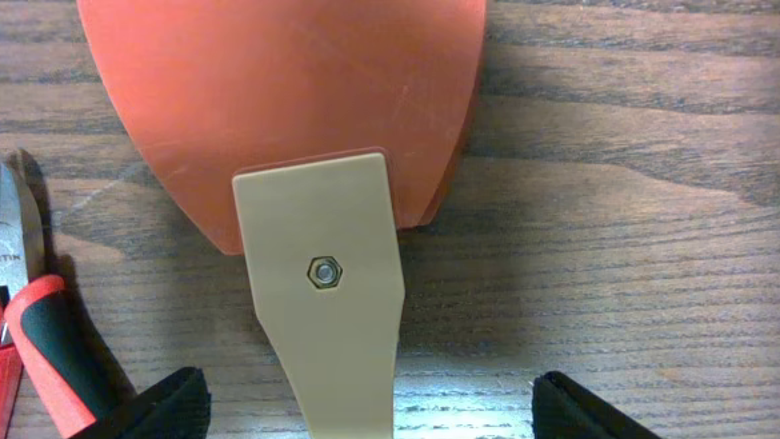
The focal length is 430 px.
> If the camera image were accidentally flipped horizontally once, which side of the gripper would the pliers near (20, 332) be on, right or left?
Right.
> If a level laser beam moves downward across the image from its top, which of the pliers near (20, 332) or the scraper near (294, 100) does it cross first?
The scraper.
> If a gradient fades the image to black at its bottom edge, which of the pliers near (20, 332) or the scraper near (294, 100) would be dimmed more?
The pliers.
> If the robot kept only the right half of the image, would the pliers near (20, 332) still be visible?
No.
